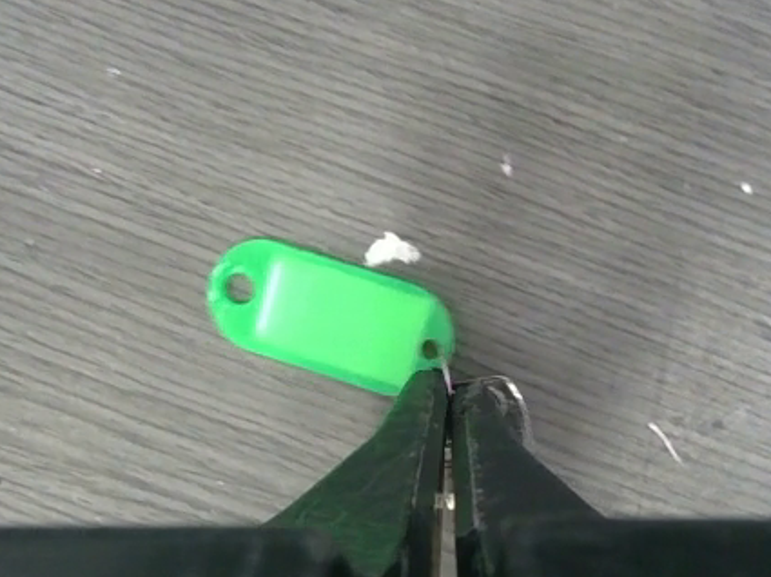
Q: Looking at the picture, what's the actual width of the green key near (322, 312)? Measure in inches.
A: 0.9 inches
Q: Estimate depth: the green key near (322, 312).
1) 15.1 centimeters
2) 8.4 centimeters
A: 1
